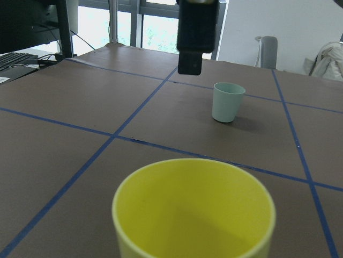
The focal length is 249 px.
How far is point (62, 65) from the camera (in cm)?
89.2
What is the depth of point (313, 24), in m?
1.902
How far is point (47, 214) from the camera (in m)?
0.348
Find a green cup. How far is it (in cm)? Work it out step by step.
Pixel: (228, 101)
Edge pixels: (223, 123), (230, 83)
Apparent span = sqrt((230 - 223)^2 + (123 - 83)^2) = 41 px
Actual span: about 10.6 cm
Distance = focal length * actual span / apparent span = 249 * 10.6 / 41 = 64.4 cm
